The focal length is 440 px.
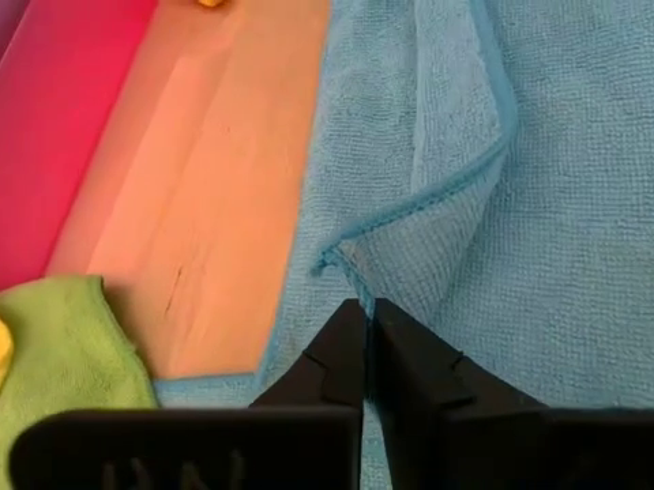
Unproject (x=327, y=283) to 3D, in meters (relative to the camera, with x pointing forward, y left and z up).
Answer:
(0.168, 0.000, -0.015)

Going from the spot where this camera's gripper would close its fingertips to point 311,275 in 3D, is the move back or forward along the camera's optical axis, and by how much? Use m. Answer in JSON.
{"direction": "forward", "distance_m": 0.061}

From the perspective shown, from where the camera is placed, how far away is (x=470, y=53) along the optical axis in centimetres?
17.2

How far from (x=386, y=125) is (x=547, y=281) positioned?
88 mm

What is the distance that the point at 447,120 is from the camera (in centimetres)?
16.6

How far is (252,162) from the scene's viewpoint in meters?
0.22

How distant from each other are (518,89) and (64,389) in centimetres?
23.6

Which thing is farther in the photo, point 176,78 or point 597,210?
point 176,78

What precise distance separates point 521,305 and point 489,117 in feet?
0.22

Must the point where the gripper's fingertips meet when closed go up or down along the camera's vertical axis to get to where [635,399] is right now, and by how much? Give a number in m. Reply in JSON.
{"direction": "down", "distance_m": 0.021}

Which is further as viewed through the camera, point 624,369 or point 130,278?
point 130,278

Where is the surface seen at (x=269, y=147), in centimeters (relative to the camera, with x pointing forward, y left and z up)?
(21.5, 2.8, 4.7)

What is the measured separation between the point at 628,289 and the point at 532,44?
99mm

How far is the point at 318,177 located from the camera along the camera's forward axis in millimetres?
188

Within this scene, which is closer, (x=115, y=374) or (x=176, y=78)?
(x=115, y=374)

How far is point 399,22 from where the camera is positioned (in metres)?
0.20

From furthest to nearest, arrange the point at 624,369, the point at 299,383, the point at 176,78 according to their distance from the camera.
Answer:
the point at 176,78 → the point at 624,369 → the point at 299,383

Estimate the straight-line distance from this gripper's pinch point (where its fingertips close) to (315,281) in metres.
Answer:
0.06

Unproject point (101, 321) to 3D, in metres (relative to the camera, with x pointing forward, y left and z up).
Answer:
(0.212, 0.110, -0.037)

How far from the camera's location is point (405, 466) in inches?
2.88

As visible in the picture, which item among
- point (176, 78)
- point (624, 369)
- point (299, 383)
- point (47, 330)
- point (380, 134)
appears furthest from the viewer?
point (176, 78)

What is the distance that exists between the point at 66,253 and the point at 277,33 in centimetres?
18.0

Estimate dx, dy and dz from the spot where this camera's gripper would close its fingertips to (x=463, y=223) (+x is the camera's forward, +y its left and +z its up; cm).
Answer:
(3.9, -3.7, 2.7)

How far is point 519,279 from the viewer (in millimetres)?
140

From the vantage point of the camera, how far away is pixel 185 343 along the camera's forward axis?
0.646ft

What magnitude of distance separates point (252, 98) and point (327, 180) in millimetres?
81

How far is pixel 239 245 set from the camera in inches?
7.96
